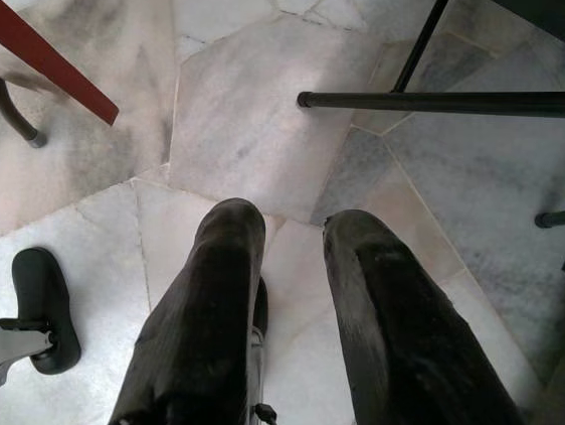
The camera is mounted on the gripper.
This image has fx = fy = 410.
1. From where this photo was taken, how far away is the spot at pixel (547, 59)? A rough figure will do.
66 centimeters.
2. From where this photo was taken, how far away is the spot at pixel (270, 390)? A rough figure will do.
64 centimeters.
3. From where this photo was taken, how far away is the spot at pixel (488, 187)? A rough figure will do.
66 centimeters.
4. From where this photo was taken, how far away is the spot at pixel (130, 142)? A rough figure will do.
62 centimeters.
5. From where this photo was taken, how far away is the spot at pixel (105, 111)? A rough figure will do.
36 centimeters.
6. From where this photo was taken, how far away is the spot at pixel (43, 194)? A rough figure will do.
62 centimeters.
